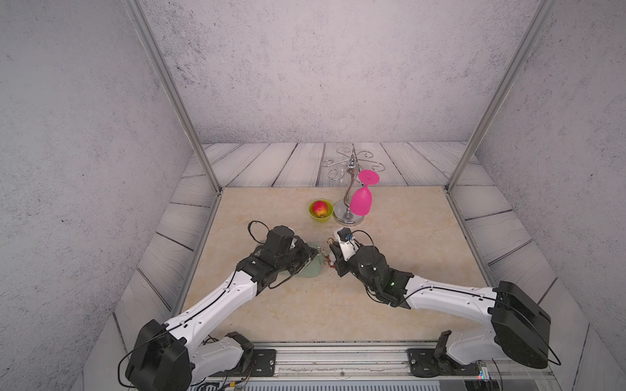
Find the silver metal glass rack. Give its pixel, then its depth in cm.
(351, 160), 90.6 cm
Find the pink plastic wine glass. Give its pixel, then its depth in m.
(361, 199), 0.911 m
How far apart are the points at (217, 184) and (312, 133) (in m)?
0.559
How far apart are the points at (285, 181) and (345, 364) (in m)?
0.821
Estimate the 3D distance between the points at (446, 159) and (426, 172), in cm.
10.5
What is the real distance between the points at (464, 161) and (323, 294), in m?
0.865
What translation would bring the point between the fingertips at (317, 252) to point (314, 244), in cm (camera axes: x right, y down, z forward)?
-1.1, -2.7, 0.5
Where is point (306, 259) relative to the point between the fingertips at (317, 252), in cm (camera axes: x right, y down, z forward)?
-2.9, 0.1, -10.3
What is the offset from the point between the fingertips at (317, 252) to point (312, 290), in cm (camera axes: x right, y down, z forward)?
-2.0, 15.5, 9.3
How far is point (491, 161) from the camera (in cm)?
97.8
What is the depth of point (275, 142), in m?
1.076
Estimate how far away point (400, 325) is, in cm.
82.0
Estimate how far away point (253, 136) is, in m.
1.056
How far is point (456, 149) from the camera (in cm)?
110.8
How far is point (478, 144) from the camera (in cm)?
105.2
